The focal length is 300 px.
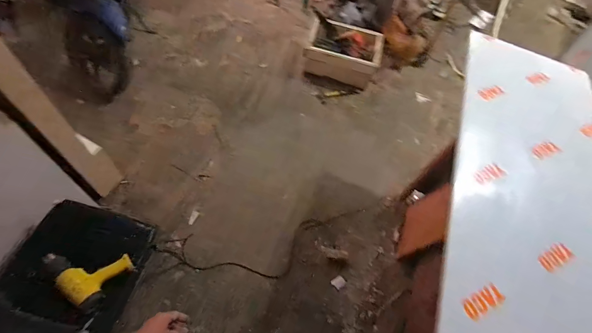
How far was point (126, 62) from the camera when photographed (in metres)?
1.80

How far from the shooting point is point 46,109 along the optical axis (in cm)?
116.8

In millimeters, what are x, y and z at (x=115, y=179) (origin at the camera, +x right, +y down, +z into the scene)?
(-962, 69, 1605)

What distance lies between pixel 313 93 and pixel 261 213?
1.05m

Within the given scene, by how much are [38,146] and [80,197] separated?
30.7 centimetres

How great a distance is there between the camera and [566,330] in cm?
95.5

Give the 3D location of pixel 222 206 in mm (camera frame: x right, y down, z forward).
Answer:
(-411, 220, 1675)

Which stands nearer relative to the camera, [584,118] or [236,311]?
[584,118]

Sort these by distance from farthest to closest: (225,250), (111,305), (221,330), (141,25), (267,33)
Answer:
(267,33) → (141,25) → (225,250) → (221,330) → (111,305)

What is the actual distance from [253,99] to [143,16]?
3.185 feet

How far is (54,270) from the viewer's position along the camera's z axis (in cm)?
102.4

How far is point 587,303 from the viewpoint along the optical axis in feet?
3.00

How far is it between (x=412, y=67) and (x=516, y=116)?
144.9 centimetres

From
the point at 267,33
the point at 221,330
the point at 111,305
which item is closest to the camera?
the point at 111,305

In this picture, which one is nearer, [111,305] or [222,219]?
[111,305]

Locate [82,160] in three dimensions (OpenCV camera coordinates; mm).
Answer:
(-994, -26, 1403)

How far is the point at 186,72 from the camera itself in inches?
84.56

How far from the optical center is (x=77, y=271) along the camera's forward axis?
0.98 m

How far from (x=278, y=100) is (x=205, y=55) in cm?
64.3

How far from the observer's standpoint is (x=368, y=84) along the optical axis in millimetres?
2333

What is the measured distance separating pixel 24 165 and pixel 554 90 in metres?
1.96

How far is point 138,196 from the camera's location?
1.61 m

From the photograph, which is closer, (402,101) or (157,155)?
(157,155)
